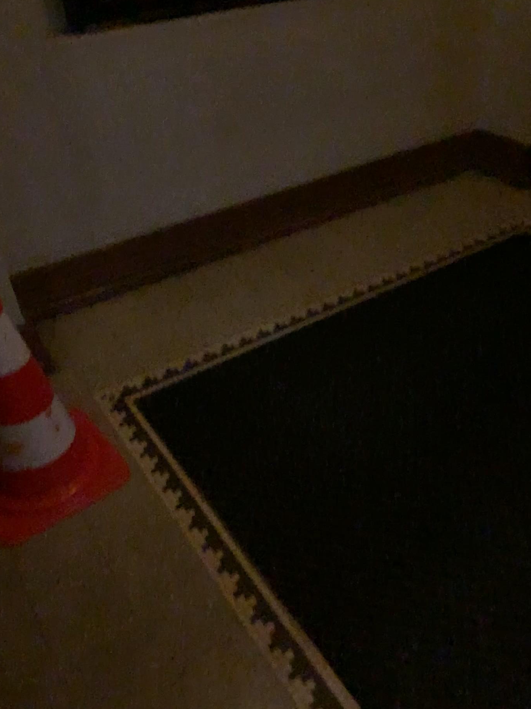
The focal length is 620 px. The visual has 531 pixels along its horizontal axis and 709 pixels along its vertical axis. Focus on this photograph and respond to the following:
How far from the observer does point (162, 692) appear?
135cm

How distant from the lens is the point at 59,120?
7.04 feet

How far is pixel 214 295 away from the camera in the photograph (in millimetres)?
2593

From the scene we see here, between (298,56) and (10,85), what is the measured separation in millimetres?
1169

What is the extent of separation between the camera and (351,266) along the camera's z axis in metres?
2.74

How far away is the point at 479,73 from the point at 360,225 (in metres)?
1.05

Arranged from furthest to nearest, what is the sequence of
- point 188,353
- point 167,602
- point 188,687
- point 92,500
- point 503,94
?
point 503,94 > point 188,353 > point 92,500 > point 167,602 > point 188,687

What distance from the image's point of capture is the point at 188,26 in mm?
2228

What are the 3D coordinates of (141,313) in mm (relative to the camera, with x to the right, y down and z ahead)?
(-506, -169, 2510)

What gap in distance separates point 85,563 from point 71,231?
51.7 inches

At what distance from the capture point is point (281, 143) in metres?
2.74

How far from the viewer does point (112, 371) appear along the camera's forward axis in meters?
2.21

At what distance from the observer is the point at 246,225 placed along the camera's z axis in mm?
2834

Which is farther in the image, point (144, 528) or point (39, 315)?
point (39, 315)

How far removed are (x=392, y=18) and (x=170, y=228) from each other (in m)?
1.36

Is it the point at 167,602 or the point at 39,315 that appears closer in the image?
the point at 167,602

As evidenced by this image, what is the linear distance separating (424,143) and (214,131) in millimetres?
1284

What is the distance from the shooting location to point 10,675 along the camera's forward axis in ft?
4.53

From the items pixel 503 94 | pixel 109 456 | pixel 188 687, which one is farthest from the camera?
pixel 503 94

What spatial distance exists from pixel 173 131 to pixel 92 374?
1.00 m

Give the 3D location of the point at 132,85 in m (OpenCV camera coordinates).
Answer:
(-0.48, -0.98, 2.23)

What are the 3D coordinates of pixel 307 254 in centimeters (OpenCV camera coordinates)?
(19, -46, 282)

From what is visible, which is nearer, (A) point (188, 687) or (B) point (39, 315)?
(A) point (188, 687)
